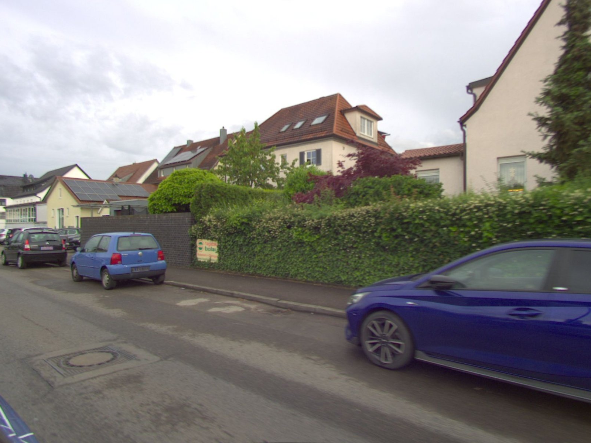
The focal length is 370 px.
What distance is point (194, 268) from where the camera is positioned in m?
12.6

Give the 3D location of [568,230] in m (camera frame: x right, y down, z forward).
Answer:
(4.37, 0.14, 5.99)

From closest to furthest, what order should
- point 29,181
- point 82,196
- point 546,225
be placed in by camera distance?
point 546,225 < point 82,196 < point 29,181

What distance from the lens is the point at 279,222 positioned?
9993 mm

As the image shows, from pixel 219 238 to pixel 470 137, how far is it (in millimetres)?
10439

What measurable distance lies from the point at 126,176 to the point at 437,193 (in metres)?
56.7

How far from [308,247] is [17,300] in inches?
266

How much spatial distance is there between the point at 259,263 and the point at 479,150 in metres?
9.82

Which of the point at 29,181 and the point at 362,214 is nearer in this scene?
the point at 362,214

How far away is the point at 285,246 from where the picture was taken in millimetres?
9942

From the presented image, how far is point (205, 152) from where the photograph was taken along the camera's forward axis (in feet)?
143

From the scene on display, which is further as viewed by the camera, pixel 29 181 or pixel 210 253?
pixel 29 181

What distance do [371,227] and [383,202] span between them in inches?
26.6

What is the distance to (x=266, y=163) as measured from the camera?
23.9 metres

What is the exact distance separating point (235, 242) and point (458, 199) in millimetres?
6520

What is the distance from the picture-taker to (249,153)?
22654 mm

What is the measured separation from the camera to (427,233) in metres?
7.44

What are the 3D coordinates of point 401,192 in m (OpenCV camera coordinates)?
(2.67, -0.71, 9.34)

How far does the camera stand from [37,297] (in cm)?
856

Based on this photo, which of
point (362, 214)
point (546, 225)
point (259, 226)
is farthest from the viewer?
point (259, 226)

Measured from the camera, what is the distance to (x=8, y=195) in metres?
72.7

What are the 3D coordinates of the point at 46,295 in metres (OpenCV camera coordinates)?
(-5.94, 1.72, 8.69)

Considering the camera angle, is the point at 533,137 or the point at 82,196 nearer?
the point at 533,137
